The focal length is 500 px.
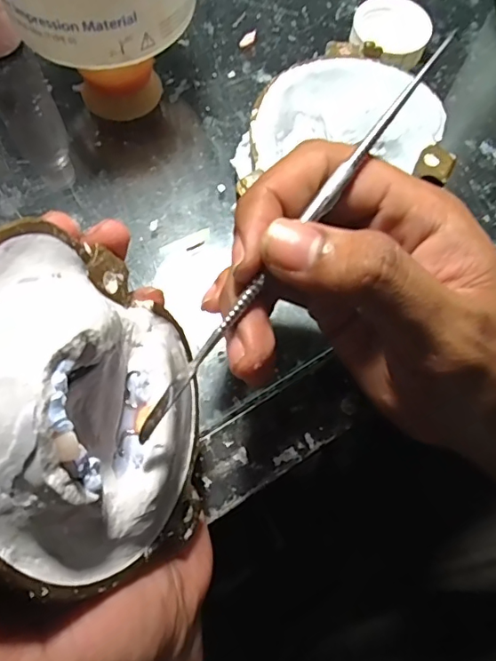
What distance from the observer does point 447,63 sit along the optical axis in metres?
0.31

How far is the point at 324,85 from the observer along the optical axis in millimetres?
261

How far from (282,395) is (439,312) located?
11.0cm

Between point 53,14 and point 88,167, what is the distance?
7.7 centimetres

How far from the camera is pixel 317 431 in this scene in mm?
227

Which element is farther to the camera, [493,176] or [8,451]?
[493,176]

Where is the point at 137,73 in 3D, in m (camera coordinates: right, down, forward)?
(-0.060, -0.139, 0.272)

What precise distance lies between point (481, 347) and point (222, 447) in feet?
0.40

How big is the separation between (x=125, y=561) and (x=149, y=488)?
21 millimetres

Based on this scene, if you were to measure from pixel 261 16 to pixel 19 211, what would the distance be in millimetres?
193

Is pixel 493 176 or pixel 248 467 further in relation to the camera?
pixel 493 176

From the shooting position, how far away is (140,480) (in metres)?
0.15

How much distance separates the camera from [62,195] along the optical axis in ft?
0.86

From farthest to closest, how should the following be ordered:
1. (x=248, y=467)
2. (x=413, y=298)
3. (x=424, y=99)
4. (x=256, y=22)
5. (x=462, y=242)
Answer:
1. (x=256, y=22)
2. (x=424, y=99)
3. (x=248, y=467)
4. (x=462, y=242)
5. (x=413, y=298)

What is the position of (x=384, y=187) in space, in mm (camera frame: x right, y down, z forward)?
(42, -44, 155)

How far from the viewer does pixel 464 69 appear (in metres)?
0.31

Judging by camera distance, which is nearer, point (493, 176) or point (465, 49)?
point (493, 176)

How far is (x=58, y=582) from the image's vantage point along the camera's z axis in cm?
12.0

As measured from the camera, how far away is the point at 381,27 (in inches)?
11.55

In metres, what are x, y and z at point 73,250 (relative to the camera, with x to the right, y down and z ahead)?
(-0.049, -0.022, 0.140)

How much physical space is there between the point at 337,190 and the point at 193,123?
16.3cm

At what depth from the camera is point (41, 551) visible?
4.65 inches

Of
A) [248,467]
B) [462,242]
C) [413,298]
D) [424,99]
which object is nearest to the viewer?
[413,298]
